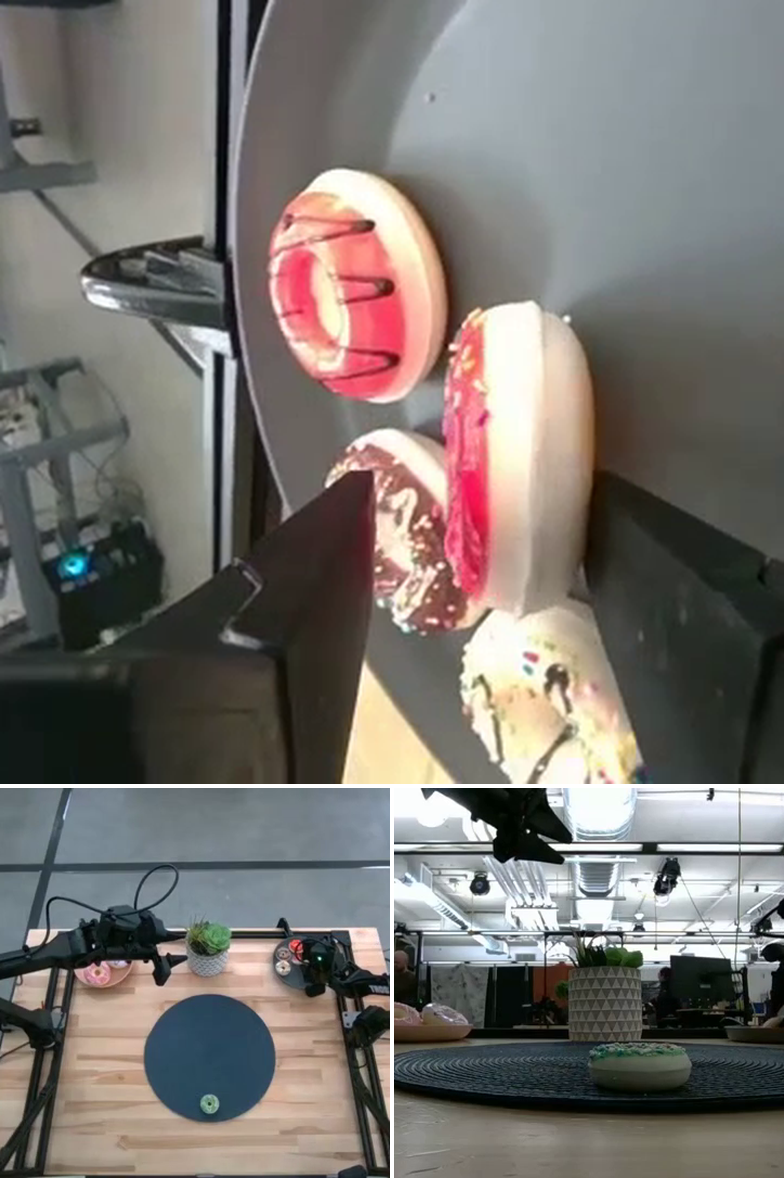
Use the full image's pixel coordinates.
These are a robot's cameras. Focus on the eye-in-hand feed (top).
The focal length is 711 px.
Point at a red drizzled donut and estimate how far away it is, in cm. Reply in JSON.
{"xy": [358, 284], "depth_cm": 13.8}
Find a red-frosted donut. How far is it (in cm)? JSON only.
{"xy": [515, 447], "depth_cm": 10.1}
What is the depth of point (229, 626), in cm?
6.1
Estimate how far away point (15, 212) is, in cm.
376.6
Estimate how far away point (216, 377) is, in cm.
21.3
